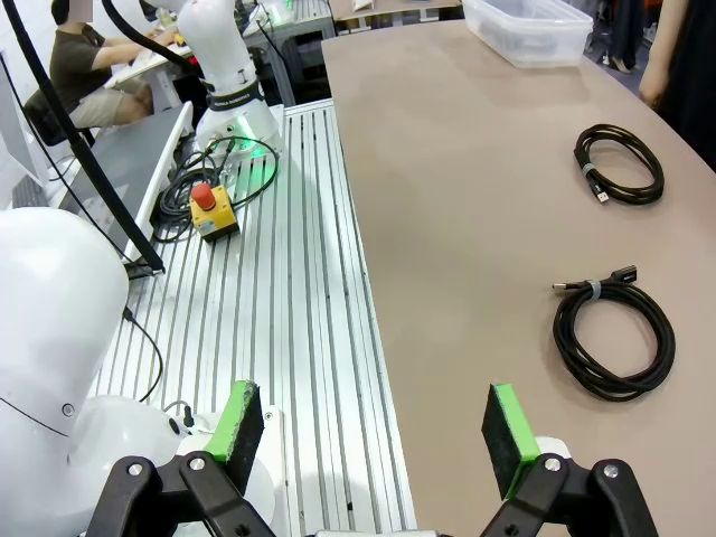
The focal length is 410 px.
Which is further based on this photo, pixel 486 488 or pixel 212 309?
pixel 212 309

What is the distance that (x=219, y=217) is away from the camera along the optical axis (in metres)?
0.709

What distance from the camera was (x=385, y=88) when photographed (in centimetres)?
70.9

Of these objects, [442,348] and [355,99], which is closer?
[442,348]

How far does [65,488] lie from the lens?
17.4 centimetres

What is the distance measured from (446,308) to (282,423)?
268 mm

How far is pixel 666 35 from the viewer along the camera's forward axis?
0.597 meters

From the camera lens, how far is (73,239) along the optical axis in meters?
0.192

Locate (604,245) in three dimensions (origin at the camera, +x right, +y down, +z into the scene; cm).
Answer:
(28.9, -3.8, 41.4)

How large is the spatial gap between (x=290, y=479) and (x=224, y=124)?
2.444ft

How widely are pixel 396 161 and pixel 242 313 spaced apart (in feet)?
1.093

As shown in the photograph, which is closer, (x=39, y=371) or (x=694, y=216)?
(x=39, y=371)

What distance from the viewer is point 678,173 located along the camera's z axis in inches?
18.38

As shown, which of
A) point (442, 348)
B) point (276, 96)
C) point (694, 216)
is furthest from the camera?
point (276, 96)

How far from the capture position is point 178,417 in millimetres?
521

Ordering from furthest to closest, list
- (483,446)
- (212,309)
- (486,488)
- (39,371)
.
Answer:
(212,309)
(483,446)
(486,488)
(39,371)

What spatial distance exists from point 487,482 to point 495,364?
111mm

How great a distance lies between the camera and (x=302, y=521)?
0.420 metres

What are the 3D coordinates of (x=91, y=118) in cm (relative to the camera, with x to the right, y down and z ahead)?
(-157.2, -93.8, 187.1)

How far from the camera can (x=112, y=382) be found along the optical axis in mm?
578

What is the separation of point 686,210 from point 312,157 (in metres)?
0.723

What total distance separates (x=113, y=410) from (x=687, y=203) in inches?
27.86

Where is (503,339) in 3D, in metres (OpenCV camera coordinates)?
(0.139, 0.059, 0.370)
